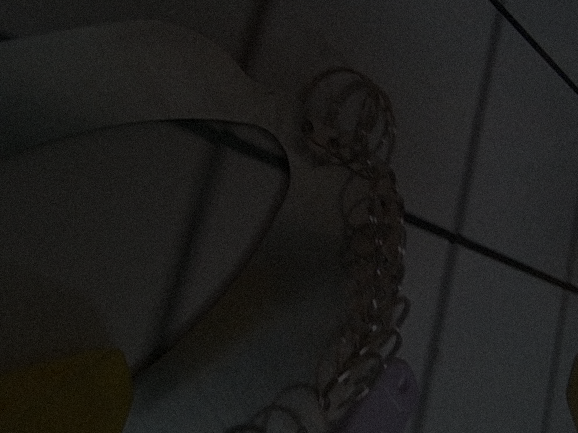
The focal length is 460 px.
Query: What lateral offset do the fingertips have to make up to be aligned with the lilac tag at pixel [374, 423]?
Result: right 0.9 cm
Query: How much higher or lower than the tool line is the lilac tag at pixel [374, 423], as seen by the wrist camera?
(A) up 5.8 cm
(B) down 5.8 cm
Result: (B) down 5.8 cm
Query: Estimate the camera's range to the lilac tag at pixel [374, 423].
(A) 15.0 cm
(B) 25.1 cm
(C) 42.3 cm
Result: (A) 15.0 cm
